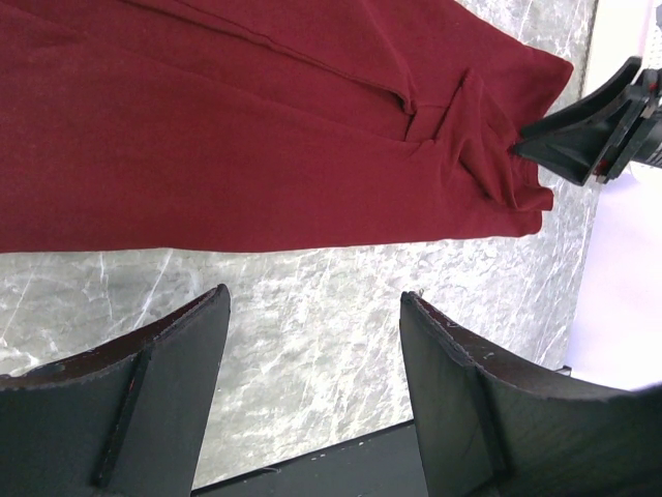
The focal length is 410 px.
is the red cloth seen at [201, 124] left of the jaws Yep
Find the depth of the red cloth. About 26.5 centimetres from the camera.
